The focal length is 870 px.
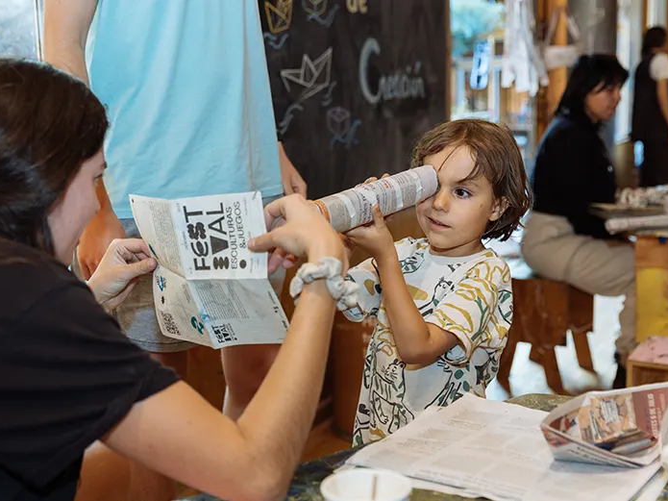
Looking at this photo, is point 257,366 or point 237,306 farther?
point 257,366

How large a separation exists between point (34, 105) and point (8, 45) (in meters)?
1.34

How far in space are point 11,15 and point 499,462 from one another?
167 cm

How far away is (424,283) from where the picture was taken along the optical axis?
1645 millimetres

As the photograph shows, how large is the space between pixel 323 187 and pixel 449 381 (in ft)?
5.37

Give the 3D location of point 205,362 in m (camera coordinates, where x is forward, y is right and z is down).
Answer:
(2.75, -0.41, 0.35)

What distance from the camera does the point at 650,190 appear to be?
3683mm

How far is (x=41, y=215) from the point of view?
0.97m

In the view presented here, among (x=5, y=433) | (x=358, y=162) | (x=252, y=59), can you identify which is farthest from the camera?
(x=358, y=162)

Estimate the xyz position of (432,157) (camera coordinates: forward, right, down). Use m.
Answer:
(1.63, 0.18, -0.17)

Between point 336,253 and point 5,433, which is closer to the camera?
point 5,433

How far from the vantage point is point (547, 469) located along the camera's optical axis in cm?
109

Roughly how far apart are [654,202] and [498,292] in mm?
2234

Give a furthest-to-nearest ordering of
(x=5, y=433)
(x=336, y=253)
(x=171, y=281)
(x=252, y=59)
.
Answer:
(x=252, y=59) → (x=171, y=281) → (x=336, y=253) → (x=5, y=433)

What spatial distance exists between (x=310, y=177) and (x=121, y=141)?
1391 mm

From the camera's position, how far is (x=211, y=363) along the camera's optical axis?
109 inches

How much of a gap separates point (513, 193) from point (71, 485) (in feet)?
3.22

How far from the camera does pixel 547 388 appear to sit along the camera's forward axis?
12.2 ft

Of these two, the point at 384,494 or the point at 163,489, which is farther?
the point at 163,489

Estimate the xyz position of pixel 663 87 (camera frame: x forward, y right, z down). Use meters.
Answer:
(6.84, 2.57, -1.27)

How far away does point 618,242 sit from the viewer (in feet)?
11.9

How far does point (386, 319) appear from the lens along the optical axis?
63.9 inches

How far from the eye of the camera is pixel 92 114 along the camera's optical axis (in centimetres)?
101
